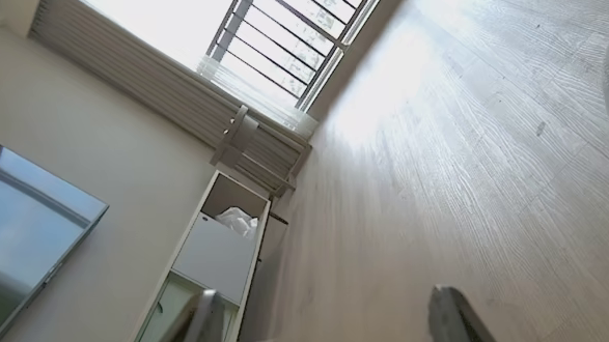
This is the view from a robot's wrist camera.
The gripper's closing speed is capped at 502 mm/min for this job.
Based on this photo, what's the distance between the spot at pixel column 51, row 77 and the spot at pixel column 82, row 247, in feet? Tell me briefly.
Roughly 5.0ft.
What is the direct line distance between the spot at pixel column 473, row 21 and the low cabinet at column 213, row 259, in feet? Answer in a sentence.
It comes to 4.5ft.
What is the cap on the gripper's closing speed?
The closing speed is capped at 502 mm/min.
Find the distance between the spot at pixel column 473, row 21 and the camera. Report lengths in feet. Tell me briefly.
Estimated at 6.1ft.
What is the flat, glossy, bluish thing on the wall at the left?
a TV screen
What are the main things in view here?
floor, window, curtain, cabinet, screen, gripper fingers
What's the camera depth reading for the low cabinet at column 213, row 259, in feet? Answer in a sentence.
The depth is 7.2ft.
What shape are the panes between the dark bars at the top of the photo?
They are long, narrow strips.
